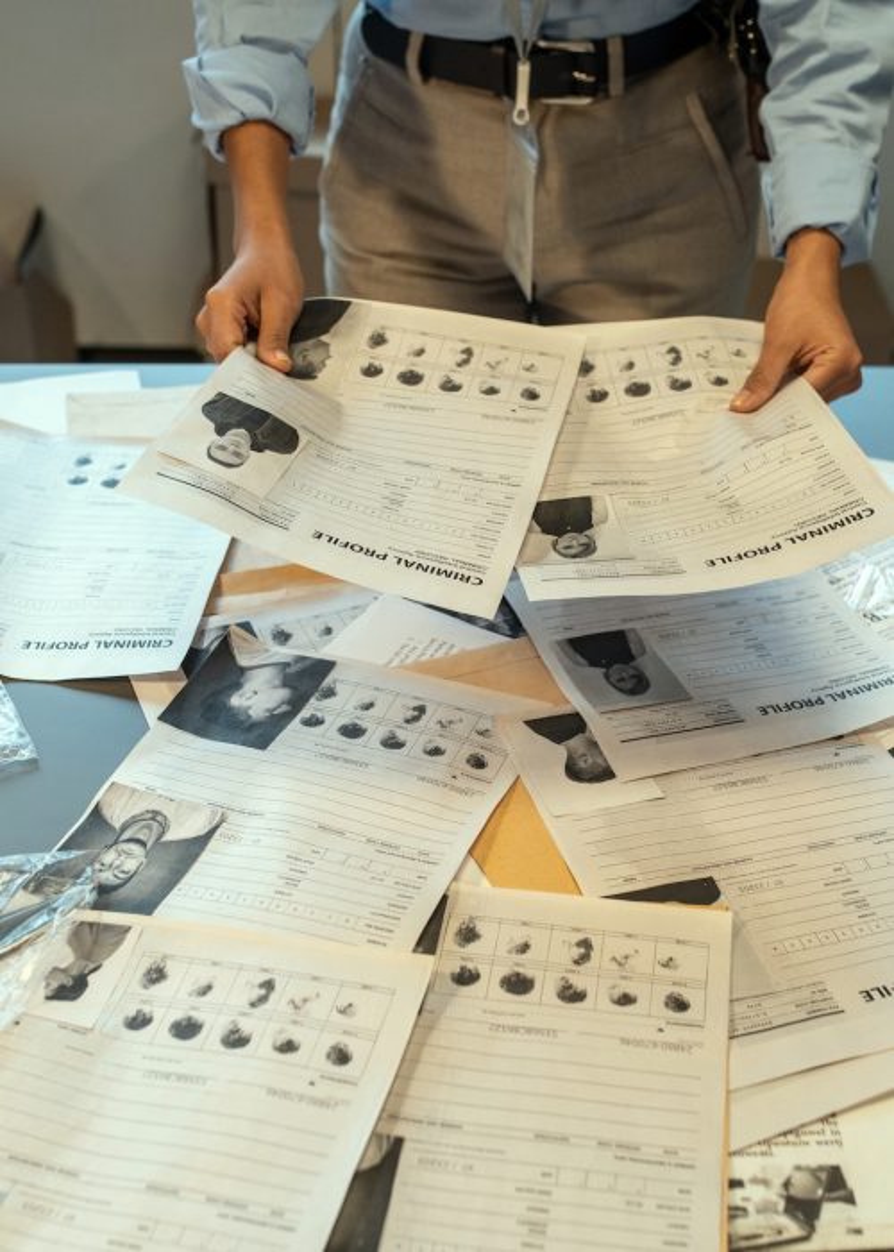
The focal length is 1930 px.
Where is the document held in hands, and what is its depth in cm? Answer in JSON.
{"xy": [378, 448], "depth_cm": 108.6}
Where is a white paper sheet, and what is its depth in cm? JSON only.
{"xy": [303, 798], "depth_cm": 99.0}
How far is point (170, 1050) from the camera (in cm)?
86.7
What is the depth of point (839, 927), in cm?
93.2
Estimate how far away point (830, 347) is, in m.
1.10
